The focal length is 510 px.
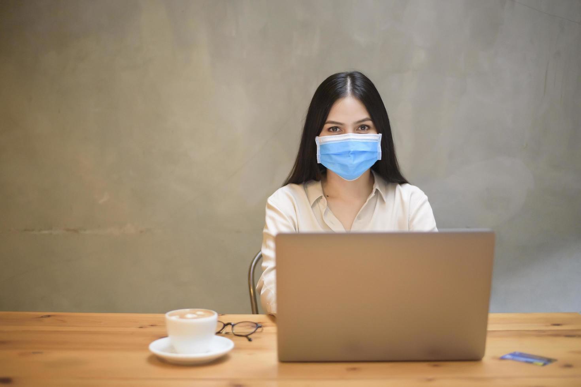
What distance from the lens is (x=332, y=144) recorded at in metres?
1.80

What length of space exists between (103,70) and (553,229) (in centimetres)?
255

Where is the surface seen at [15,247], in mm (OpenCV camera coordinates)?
(-1503, 295, 2795)

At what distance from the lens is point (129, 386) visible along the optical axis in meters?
0.85

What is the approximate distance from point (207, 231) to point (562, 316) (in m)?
1.83

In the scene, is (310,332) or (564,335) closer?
(310,332)

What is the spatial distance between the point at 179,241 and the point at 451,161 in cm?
152

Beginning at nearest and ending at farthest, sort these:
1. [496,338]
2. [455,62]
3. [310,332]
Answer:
1. [310,332]
2. [496,338]
3. [455,62]

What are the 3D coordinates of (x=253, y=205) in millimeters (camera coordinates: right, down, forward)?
(-197, 63, 2752)

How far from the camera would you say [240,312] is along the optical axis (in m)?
2.79

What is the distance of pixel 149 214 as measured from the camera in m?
2.77

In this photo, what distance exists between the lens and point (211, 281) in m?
2.79

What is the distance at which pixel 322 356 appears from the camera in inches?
37.1

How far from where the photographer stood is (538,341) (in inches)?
44.5

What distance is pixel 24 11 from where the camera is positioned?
2.75 metres

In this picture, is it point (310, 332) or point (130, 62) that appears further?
point (130, 62)

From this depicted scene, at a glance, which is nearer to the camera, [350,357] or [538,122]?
[350,357]

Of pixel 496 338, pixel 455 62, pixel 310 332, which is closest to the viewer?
pixel 310 332

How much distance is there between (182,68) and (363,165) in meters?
1.36

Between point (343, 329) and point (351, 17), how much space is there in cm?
213

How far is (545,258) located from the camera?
2.72 metres

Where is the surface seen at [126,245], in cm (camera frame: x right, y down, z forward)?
(-89, 28, 278)

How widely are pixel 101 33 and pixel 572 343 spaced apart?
102 inches
